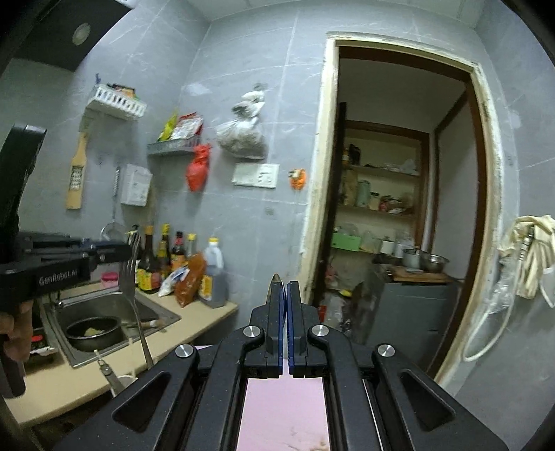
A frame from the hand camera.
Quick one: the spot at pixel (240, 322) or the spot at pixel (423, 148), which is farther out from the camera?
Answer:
the spot at pixel (423, 148)
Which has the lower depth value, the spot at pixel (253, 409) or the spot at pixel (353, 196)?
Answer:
the spot at pixel (253, 409)
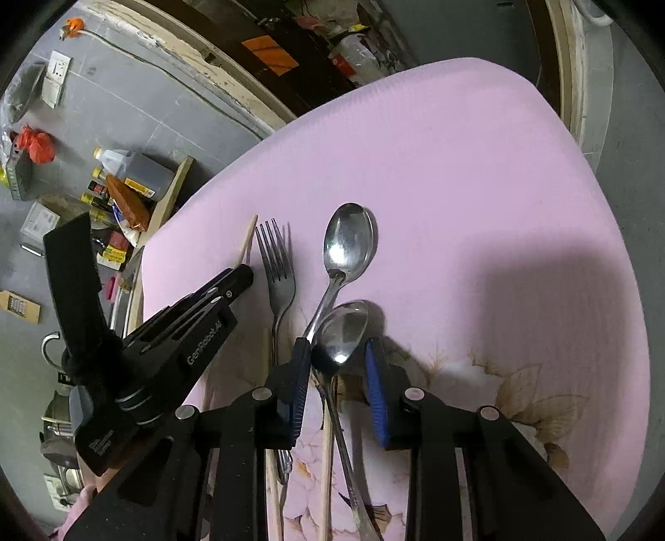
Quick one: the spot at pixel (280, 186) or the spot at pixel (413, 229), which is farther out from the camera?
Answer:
the spot at pixel (280, 186)
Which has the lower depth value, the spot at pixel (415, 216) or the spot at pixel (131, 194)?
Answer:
the spot at pixel (415, 216)
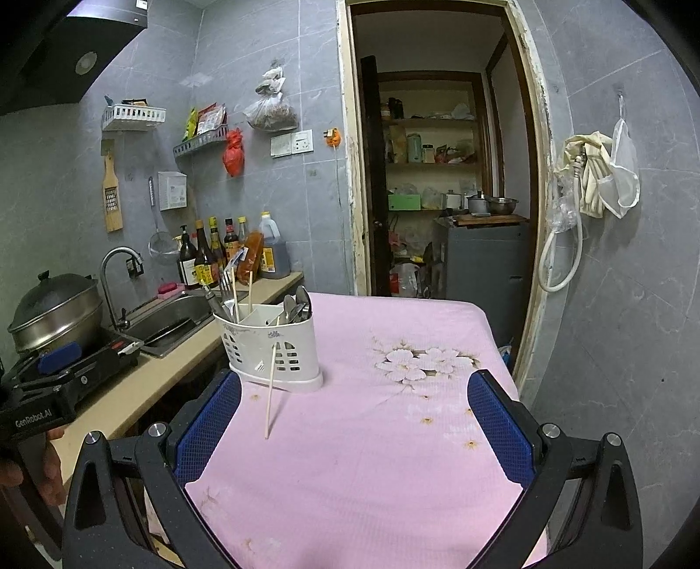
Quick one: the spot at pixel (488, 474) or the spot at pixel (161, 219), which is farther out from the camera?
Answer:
the spot at pixel (161, 219)
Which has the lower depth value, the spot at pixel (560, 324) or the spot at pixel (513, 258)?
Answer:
the spot at pixel (560, 324)
